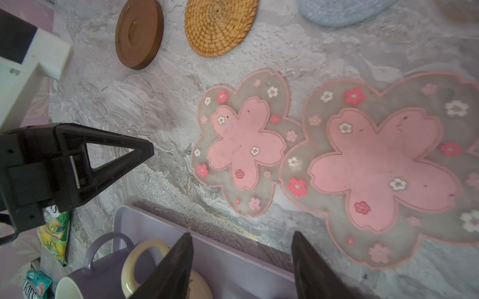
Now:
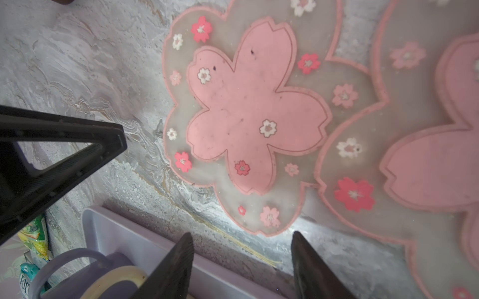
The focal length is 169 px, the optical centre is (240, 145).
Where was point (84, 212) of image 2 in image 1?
[119, 209]
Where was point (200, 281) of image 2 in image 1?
[205, 258]
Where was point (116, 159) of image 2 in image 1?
[152, 169]
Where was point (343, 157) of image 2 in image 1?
[291, 166]
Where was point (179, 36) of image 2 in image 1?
[209, 98]
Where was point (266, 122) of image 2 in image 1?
[254, 147]
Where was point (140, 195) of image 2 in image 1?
[166, 195]
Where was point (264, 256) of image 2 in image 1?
[251, 233]
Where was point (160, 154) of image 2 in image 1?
[186, 165]
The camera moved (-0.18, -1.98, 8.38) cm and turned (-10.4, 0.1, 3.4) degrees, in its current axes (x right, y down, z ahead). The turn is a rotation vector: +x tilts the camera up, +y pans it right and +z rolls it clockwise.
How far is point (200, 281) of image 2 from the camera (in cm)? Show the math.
Same point in image 1: (205, 258)
Lens distortion: small, but non-square pixels can throw off triangulation
Depth by eye ≈ 15.7 cm
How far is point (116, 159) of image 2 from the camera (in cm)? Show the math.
Same point in image 1: (152, 169)
Lens distortion: small
With the camera's turn undone = (152, 169) rotated by (10.4, -0.1, -3.4) degrees = (153, 143)
Shift in x = 153 − 116 = 37 px
Pixels from centre = 153 − 240 = -87 px
Depth = (focal length × move right − pixels from centre × move ahead) ÷ shift = (169 × (-0.18) − (-87) × 8.38) ÷ 37 = (-30.42 − (-729.06)) ÷ 37 = 698.64 ÷ 37 = 18.9 cm
